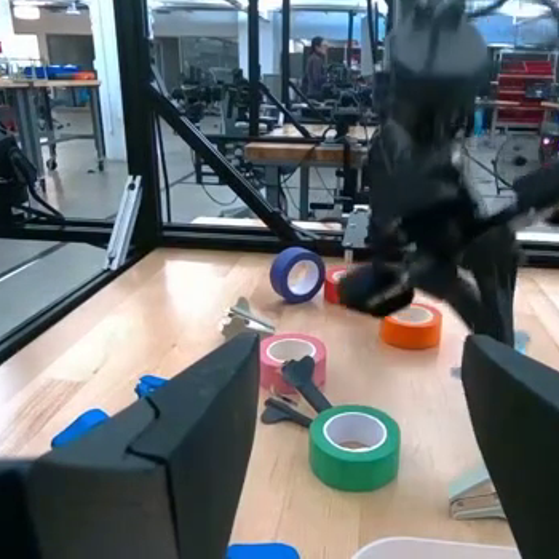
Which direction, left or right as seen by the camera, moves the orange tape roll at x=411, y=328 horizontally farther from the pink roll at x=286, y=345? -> Right.
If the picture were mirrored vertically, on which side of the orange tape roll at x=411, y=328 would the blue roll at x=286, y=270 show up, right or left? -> Left.
